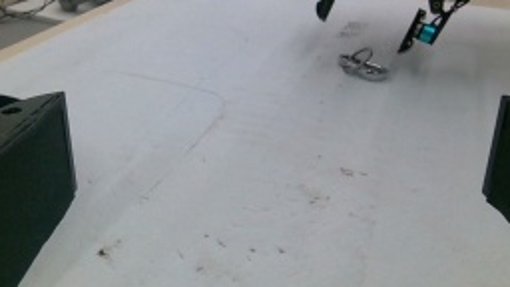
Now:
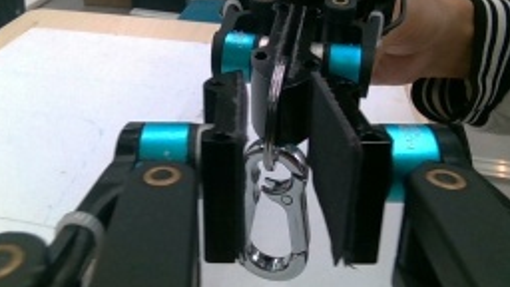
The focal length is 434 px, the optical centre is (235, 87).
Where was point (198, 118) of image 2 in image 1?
[337, 37]
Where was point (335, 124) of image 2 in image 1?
on the gripper
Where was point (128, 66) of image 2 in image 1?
[272, 1]
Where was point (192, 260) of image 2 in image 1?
on the gripper
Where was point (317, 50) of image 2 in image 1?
moved
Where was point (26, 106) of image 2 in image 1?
[184, 20]
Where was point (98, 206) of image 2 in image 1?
on the gripper
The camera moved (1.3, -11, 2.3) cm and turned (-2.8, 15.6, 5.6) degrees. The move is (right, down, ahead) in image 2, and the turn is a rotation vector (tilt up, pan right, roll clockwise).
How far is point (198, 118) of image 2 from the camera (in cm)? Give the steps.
In image 1: (337, 37)
Lens distortion: small
Corrected for the turn = (337, 37) rotated by (2.8, -15.6, -5.6) degrees = (211, 13)
Parallax in y = 13 - 118 = -105 px
Pixels from centre = 13 - 87 = -74 px
Depth = (focal length · move down - pixels from centre · move ahead) / parallax = (434 · (-11) - (-74) · 2.3) / (-105) = (-4774 - (-170.2)) / (-105) = -4603.8 / (-105) = 43.8 cm
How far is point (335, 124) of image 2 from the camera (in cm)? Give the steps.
In image 1: it moves with the camera, so can't triangulate
Depth ≈ 8.2 cm
